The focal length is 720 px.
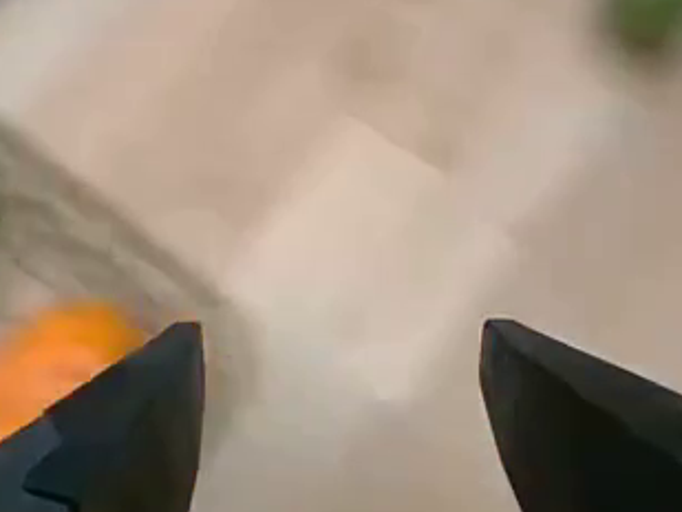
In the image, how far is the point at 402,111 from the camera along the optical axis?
0.334 meters

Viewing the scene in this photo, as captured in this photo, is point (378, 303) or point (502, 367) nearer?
point (502, 367)

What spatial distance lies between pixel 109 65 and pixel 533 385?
310 millimetres

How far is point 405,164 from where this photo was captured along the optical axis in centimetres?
32.7

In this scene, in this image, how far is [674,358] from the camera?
0.989 ft

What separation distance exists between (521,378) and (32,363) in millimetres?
201

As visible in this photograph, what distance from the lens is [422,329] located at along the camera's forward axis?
306 millimetres

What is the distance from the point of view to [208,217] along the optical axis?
0.321 meters

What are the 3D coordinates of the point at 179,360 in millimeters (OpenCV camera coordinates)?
(-20, 13, 89)

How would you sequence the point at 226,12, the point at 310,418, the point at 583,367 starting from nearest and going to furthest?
the point at 583,367, the point at 310,418, the point at 226,12

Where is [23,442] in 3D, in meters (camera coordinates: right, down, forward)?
(-0.031, 0.018, 0.067)

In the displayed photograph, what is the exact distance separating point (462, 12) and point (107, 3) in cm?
17.9

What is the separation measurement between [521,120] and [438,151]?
0.134 ft

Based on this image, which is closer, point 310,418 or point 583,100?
point 310,418

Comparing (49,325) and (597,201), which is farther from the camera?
(597,201)

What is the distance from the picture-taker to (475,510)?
0.286 m

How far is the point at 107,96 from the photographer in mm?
339

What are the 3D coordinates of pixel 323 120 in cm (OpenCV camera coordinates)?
(-0.9, -6.3, 33.4)

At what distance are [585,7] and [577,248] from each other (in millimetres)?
120

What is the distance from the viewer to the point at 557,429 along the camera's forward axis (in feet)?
0.276

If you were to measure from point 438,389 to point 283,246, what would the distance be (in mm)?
90

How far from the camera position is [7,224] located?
0.321m

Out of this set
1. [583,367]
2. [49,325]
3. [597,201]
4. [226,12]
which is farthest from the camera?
[226,12]
